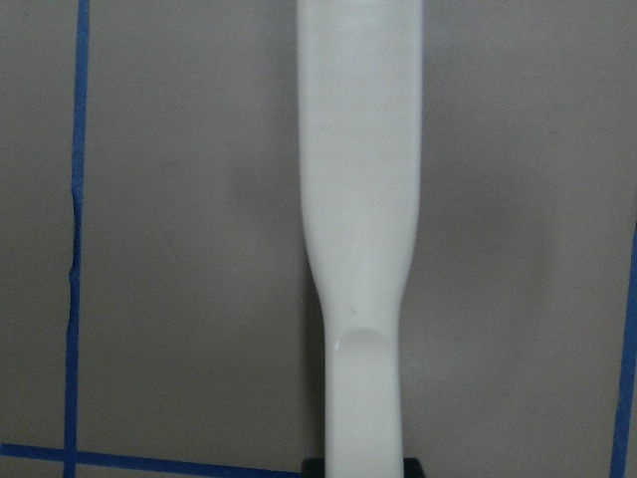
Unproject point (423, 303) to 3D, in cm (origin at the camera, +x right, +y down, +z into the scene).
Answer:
(7.4, 4.7, 33.0)

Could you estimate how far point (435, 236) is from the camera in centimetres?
32.7

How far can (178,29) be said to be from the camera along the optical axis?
0.34 meters

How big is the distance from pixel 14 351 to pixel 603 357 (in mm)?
439

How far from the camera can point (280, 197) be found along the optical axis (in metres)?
0.34

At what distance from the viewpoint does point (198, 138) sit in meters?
0.34

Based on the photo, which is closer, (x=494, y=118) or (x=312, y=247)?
(x=312, y=247)

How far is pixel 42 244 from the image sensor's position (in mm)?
352

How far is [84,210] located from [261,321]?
0.16 m

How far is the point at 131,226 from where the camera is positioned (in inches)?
13.60

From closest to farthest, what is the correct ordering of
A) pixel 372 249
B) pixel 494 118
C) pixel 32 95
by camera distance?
pixel 372 249
pixel 494 118
pixel 32 95

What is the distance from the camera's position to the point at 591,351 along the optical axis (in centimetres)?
32.2

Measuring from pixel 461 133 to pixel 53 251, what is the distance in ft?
1.03

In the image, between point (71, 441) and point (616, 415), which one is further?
point (71, 441)

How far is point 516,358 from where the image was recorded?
0.33 meters

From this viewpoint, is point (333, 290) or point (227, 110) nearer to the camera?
point (333, 290)

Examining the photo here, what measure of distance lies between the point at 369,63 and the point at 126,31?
0.26 meters

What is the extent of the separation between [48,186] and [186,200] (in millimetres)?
108

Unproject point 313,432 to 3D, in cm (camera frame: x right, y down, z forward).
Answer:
(-0.5, 14.5, 34.2)

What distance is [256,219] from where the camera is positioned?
0.34 metres

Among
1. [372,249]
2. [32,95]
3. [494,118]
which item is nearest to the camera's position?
[372,249]

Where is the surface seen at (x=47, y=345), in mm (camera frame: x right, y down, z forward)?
(-211, 83, 355)
